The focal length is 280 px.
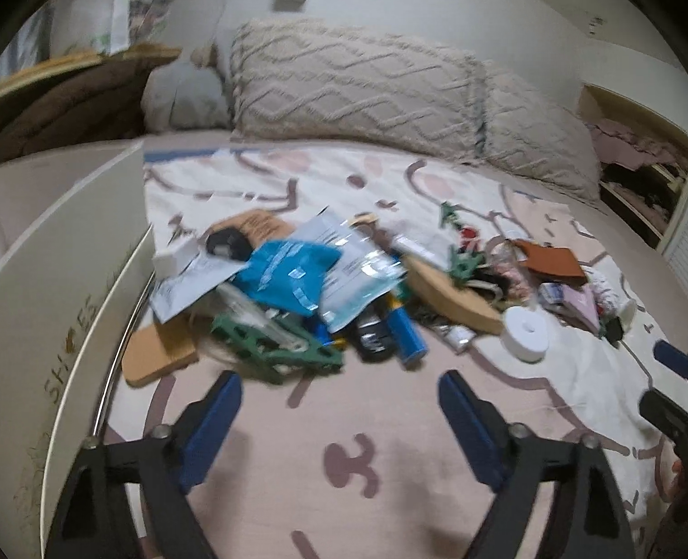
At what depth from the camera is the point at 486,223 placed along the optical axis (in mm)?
352

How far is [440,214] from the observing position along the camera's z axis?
34.2 cm

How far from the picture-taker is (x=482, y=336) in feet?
0.646

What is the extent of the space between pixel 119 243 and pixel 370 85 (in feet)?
2.171

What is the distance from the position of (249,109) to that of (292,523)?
2.374 feet

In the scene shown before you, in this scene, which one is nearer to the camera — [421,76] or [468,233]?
[468,233]

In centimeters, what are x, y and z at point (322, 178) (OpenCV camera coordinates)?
(-2.8, -13.7, 35.8)

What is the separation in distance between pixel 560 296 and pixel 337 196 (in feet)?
0.935

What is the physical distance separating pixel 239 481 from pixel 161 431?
6.8cm

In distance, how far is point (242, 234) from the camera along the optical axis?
19.9 cm

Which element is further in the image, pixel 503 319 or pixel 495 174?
pixel 495 174

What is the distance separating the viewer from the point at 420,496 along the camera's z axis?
0.107 m

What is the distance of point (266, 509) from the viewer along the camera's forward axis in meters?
0.094

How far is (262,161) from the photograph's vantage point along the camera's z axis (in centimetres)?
36.3

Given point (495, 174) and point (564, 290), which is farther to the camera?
point (495, 174)

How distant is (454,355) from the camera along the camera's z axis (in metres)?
0.182

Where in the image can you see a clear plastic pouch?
(353, 269)

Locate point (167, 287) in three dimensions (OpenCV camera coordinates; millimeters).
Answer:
(-120, 4, 162)
